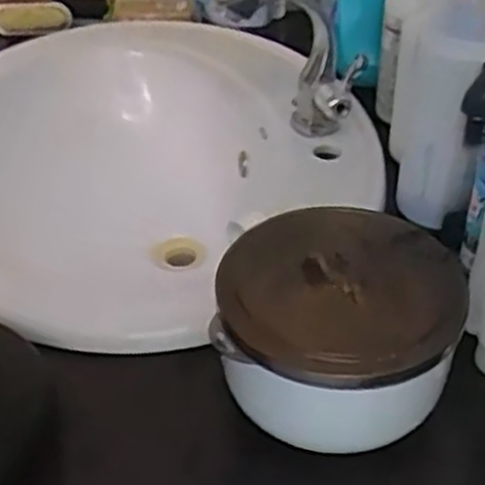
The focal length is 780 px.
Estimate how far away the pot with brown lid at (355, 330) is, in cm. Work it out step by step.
Opposite edges: (208, 330), (462, 330)
True size ≈ 16.4 cm
Size in the image = 462 - 208 = 254 px
Depth = focal length * true size / size in the image = 780 * 16.4 / 254 = 50.4 cm
